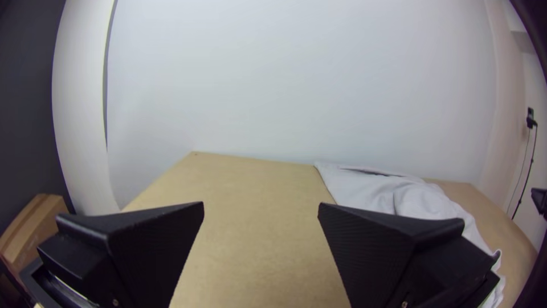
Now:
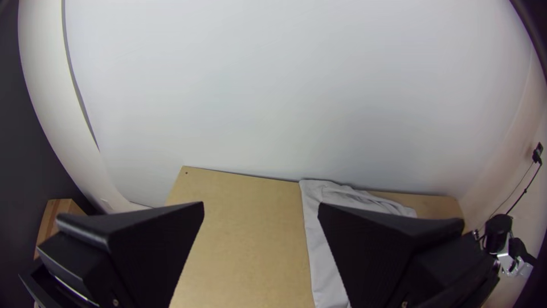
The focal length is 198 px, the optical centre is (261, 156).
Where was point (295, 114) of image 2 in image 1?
[299, 85]
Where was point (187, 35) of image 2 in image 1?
[215, 24]
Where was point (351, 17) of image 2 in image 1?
[328, 8]
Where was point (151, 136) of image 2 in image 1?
[165, 119]
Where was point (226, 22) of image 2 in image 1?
[244, 15]
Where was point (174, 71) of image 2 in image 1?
[200, 51]
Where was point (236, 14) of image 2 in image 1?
[251, 10]
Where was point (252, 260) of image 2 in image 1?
[272, 213]
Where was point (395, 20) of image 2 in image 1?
[358, 7]
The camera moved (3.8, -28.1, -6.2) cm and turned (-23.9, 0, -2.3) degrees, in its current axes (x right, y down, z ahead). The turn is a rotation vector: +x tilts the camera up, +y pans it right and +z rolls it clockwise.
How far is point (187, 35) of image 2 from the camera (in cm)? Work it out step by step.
Match in image 1: (215, 24)
Lens distortion: too large to triangulate
Estimated depth ≈ 32.4 cm
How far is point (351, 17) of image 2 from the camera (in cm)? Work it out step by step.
Match in image 1: (328, 8)
Lens distortion: too large to triangulate
Estimated depth ≈ 27.7 cm
